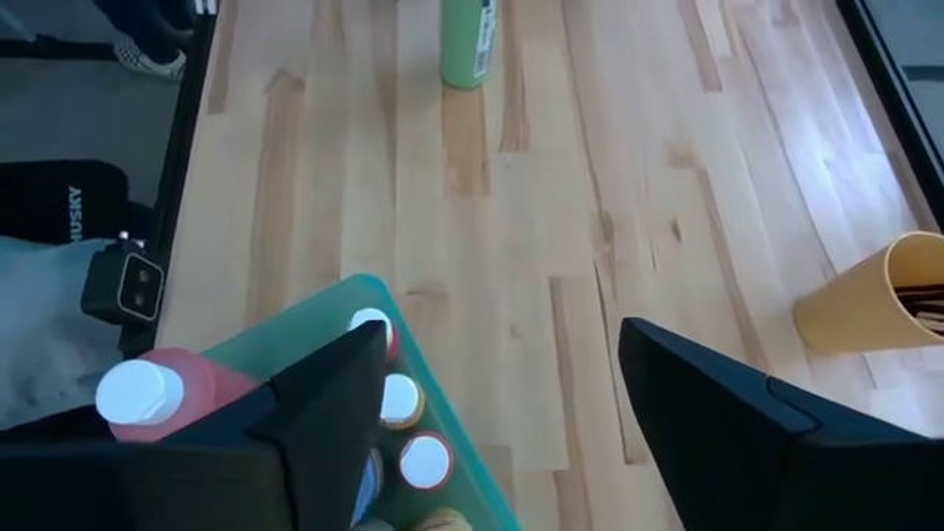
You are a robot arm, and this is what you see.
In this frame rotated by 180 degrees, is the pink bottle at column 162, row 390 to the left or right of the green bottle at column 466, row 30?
Right

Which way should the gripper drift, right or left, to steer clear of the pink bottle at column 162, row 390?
Right

